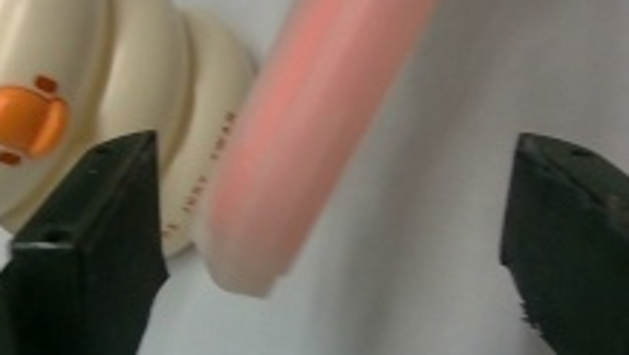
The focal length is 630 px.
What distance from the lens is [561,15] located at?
16.5cm

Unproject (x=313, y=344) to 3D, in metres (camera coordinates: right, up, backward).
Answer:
(-0.001, -0.049, -0.186)

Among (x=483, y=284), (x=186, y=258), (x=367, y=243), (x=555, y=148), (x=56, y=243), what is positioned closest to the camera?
(x=56, y=243)

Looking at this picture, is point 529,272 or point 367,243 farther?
point 367,243

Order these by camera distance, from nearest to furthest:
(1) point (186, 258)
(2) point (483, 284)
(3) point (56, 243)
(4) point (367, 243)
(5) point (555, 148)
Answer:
(3) point (56, 243), (5) point (555, 148), (2) point (483, 284), (4) point (367, 243), (1) point (186, 258)

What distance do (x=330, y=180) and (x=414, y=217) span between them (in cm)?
6.8

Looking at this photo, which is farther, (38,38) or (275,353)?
(275,353)

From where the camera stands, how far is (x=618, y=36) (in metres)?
0.154

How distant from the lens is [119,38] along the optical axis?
0.605 feet

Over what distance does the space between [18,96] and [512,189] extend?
0.124m

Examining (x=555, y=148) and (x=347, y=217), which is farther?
(x=347, y=217)

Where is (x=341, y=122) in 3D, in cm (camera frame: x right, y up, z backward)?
(0.5, 0.9, -10.8)

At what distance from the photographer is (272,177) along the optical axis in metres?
0.112

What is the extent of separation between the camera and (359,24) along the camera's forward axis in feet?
0.341

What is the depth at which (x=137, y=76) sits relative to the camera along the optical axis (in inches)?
7.28

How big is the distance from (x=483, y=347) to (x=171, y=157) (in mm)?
109

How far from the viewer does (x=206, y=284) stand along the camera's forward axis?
0.738 ft

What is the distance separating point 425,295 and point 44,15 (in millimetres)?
126

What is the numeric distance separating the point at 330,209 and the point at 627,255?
127mm

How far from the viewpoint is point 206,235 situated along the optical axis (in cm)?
12.2

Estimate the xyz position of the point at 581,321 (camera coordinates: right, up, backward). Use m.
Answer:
(0.035, -0.019, -0.084)

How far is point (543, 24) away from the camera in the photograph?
0.168m

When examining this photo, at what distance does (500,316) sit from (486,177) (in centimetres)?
3.5
